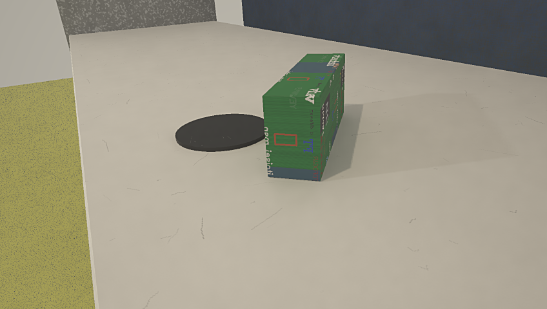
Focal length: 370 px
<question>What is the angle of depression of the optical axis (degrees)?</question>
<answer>approx. 25 deg</answer>
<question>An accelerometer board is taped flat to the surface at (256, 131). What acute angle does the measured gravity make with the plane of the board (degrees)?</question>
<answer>approx. 90 deg</answer>
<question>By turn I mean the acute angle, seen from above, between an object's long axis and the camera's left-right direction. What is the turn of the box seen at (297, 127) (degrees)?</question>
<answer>approx. 74 deg</answer>
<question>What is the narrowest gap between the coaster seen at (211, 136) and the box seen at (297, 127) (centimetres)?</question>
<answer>approx. 2.4 centimeters</answer>
